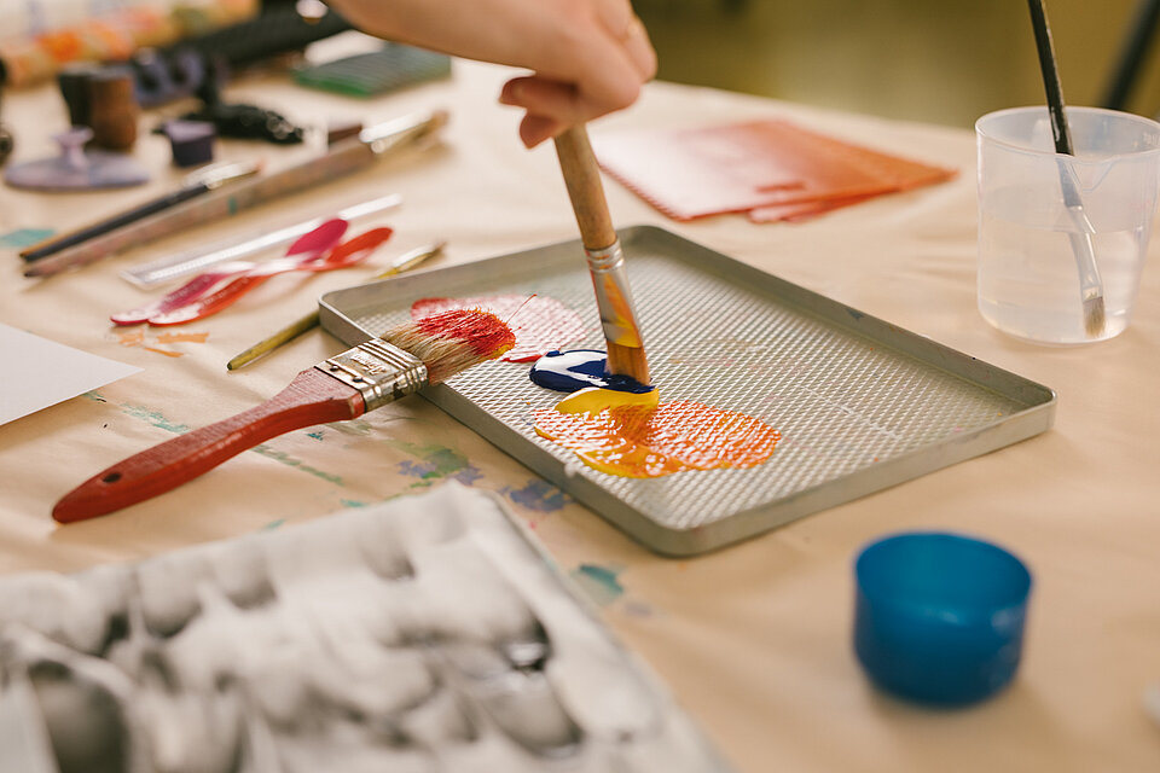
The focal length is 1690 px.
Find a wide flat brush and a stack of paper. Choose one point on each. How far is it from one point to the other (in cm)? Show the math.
Wide flat brush: pixel (302, 405), depth ≈ 66.9 cm
Stack of paper: pixel (753, 170), depth ≈ 101.5 cm
Difference in the image plane ≈ 25.4 cm
Depth difference = 101.5 − 66.9 = 34.6 cm
Distance = √(difference in the image plane² + depth difference²) = √(25.4² + 34.6²) = 42.9 cm
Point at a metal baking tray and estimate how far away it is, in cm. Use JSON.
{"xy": [736, 365], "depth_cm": 73.2}
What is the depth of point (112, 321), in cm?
81.4
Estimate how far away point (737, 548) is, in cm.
61.3
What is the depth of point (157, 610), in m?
0.573
